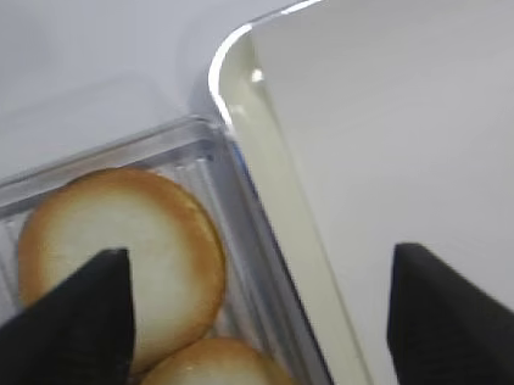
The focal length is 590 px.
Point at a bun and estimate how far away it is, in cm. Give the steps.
Pixel: (139, 211)
Opposite edges: (39, 205), (216, 316)
Apparent size = sqrt((216 - 39)**2 + (316 - 205)**2) = 209 px
Actual size ~ 9.4 cm
Distance from the camera = focal length * actual size / apparent size = 590 * 9.4 / 209 = 26.5 cm
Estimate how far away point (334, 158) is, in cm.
28.7
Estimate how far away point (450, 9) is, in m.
0.285
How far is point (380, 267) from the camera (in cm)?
28.9
